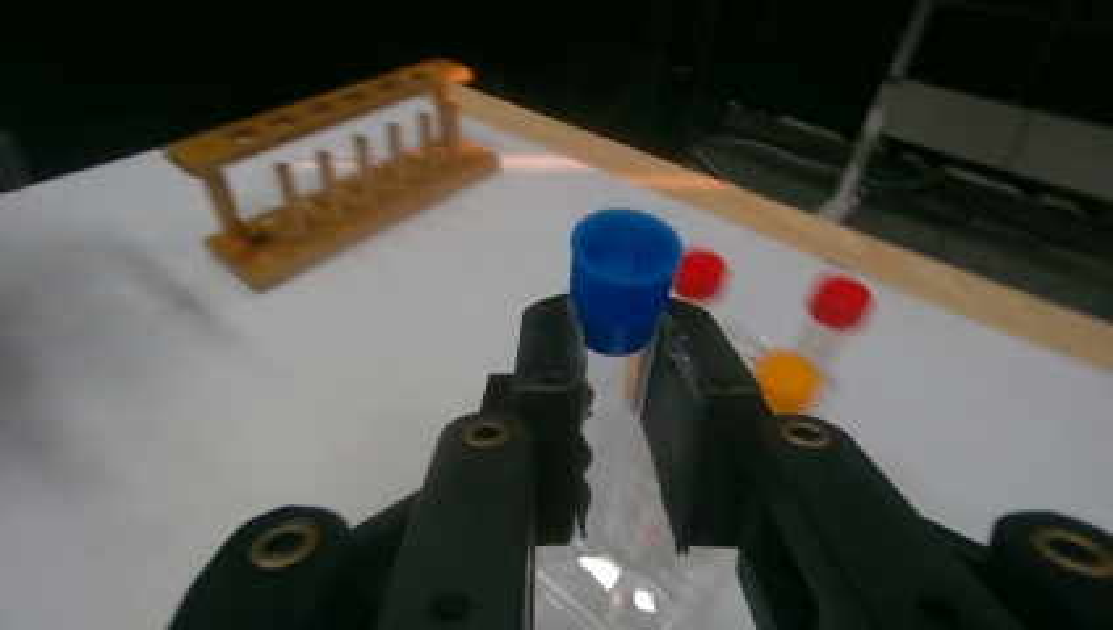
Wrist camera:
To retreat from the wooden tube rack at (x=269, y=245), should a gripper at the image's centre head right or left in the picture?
right
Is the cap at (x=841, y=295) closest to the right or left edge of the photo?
right
